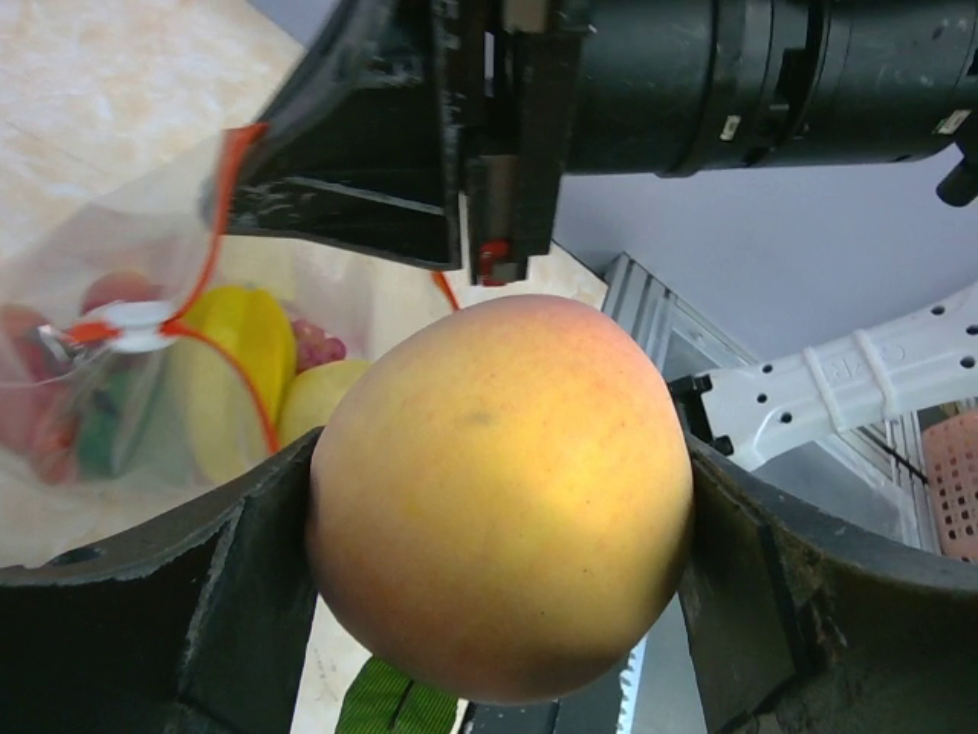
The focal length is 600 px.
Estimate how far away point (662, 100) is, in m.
0.136
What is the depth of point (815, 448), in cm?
76.3
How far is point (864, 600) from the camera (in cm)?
6.4
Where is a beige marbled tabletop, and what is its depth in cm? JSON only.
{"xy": [107, 78], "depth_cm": 45.9}
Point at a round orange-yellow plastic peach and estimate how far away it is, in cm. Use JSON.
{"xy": [506, 490], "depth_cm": 9.3}
